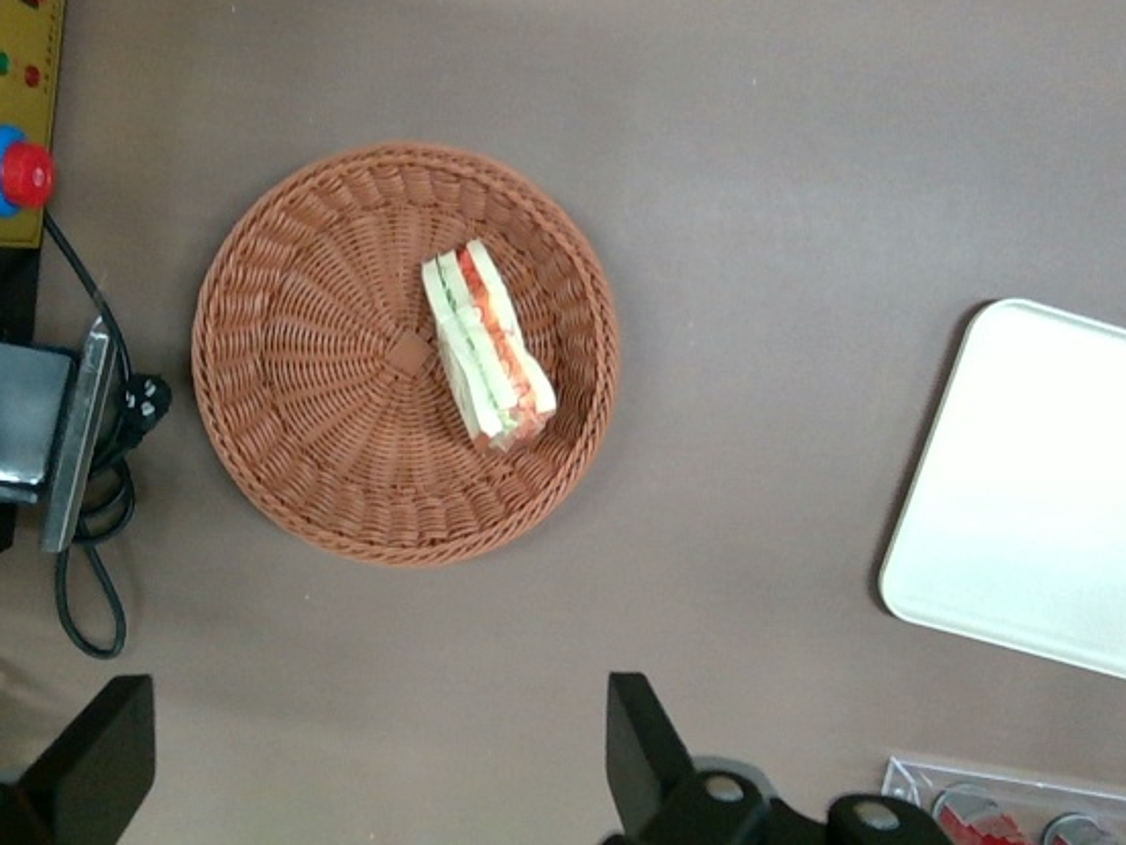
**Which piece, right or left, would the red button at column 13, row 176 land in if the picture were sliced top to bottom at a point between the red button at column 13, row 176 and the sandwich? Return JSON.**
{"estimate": "left"}

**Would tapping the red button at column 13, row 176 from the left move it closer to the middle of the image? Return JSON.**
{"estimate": "yes"}

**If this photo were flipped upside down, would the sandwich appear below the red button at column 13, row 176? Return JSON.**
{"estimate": "no"}

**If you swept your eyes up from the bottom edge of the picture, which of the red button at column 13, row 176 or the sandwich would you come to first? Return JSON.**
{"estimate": "the sandwich"}

